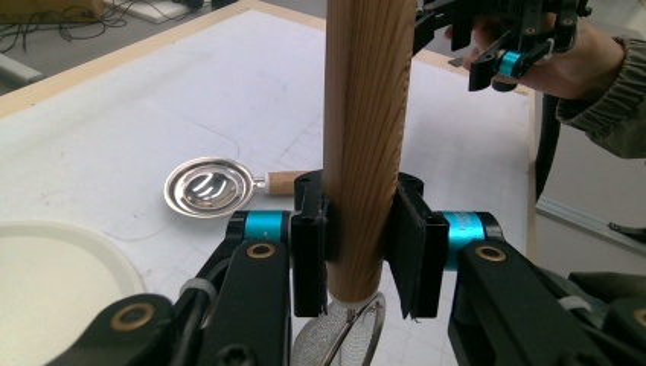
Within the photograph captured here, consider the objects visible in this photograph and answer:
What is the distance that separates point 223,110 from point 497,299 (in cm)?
36.5

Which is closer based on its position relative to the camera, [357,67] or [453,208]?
[357,67]

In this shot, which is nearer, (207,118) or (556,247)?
(207,118)

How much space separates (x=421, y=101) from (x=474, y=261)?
0.41 m

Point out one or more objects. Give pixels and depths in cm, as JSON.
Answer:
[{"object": "handle", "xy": [364, 138], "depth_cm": 8.0}]

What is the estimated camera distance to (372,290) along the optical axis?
104mm

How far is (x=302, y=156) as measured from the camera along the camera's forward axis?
0.34m

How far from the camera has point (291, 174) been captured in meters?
0.29

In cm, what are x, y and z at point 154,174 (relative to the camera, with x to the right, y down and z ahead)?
(-15.1, -0.6, 29.6)

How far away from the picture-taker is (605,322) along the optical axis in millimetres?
57

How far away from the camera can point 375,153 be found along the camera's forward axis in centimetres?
8.2

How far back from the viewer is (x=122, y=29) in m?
1.84

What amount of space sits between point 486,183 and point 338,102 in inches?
12.37

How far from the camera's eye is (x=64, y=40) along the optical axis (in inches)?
66.26

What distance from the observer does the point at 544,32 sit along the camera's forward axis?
9.29 inches

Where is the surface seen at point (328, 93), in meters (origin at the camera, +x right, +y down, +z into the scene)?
(0.002, -0.021, 0.081)

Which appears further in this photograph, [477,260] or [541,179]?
[541,179]

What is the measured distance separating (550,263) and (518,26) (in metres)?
1.07
